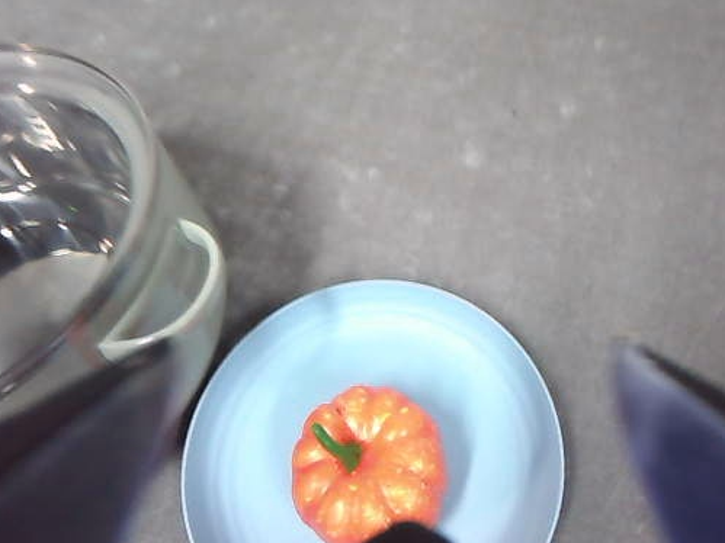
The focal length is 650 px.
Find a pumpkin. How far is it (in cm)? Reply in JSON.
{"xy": [371, 463], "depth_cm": 30.8}
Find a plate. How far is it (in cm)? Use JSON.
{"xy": [503, 388], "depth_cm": 37.7}
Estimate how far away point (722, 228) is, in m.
0.437
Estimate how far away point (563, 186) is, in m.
0.466
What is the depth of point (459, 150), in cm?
49.3
